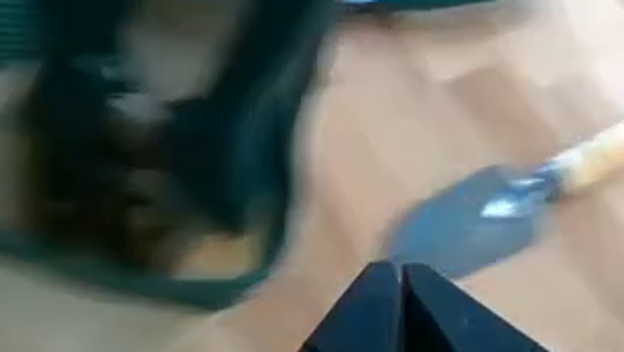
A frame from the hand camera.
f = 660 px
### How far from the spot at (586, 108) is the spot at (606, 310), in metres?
0.097

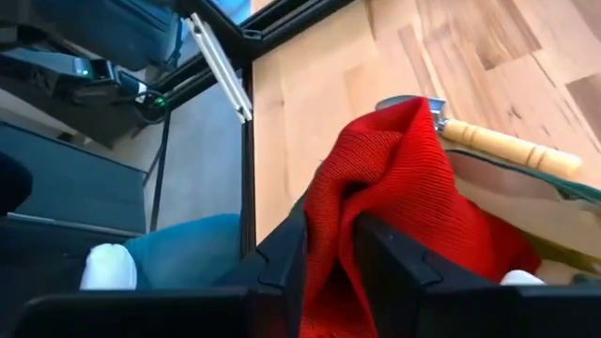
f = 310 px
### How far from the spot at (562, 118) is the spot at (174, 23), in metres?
3.088

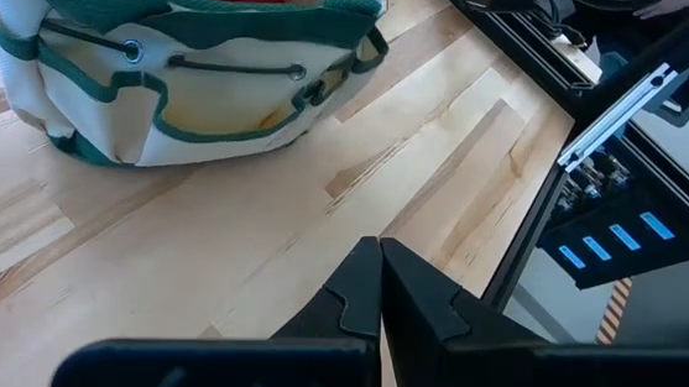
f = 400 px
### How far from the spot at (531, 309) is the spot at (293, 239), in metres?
1.445

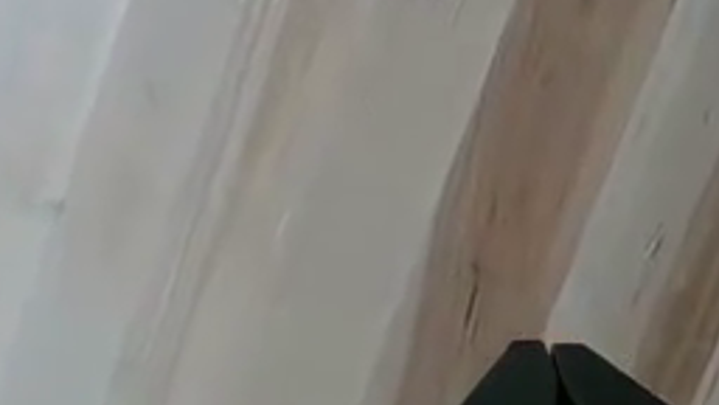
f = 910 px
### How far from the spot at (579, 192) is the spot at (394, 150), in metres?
0.059

